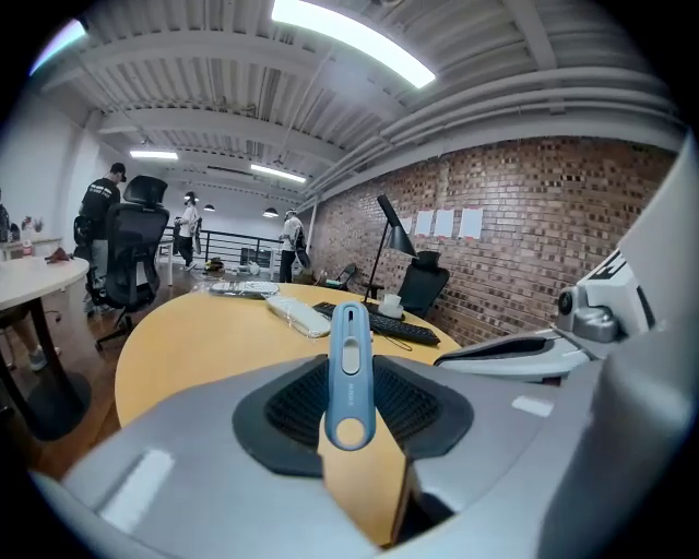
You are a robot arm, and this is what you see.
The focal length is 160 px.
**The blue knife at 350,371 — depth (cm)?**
About 9.8 cm.

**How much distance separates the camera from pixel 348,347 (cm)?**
About 10.6 cm.

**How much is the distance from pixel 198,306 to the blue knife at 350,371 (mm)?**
About 572 mm.

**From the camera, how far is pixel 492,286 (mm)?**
About 1143 mm.

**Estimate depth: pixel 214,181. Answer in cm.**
About 368.6 cm.

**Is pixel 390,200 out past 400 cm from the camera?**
No.

